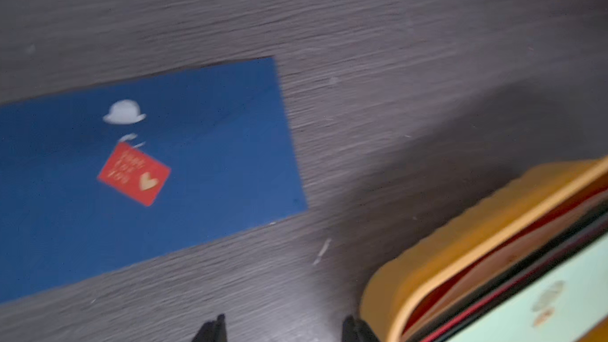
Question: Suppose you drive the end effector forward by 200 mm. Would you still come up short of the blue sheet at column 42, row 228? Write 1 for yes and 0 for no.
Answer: 0

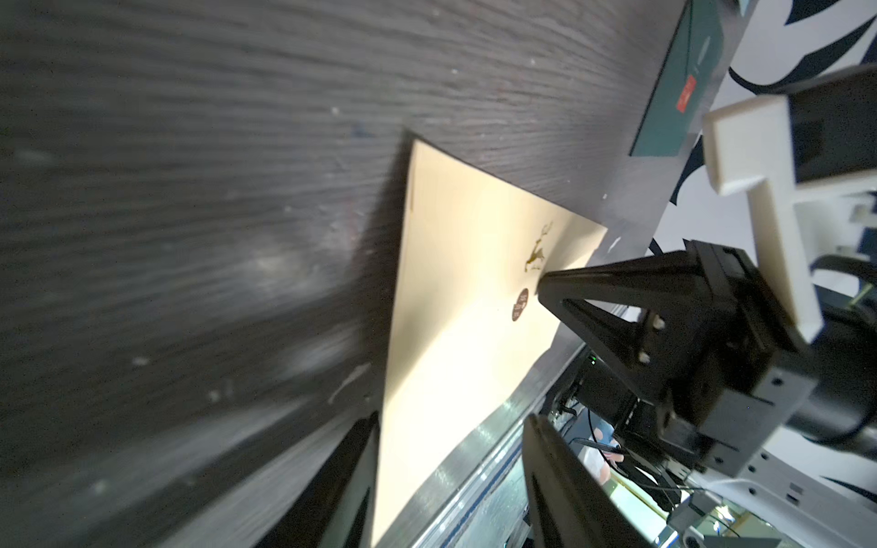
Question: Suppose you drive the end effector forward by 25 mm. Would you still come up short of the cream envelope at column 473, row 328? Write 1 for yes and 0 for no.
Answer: 1

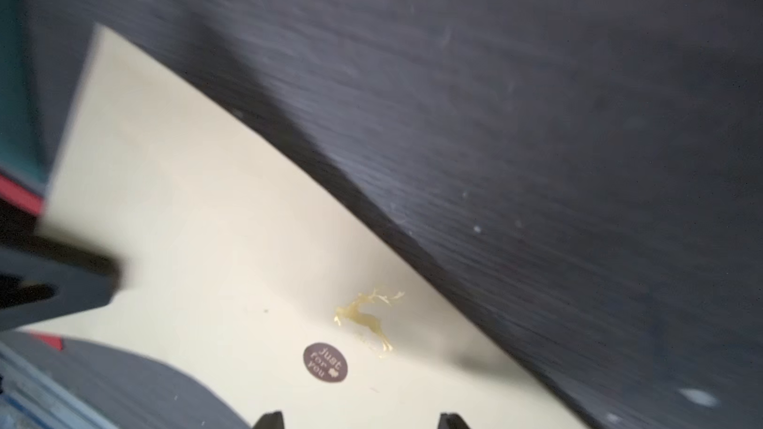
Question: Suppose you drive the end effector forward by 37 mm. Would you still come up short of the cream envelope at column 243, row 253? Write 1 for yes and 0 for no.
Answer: 1

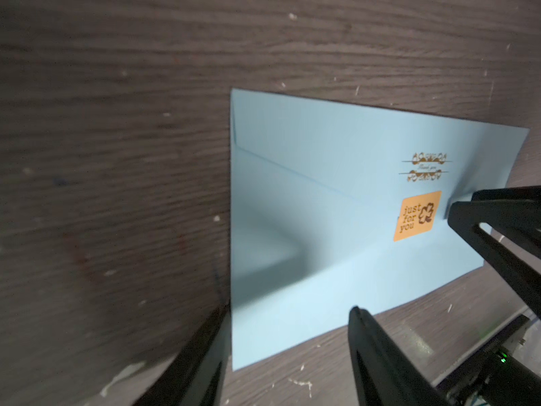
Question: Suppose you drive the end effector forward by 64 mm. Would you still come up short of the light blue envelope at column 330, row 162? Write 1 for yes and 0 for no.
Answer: 0

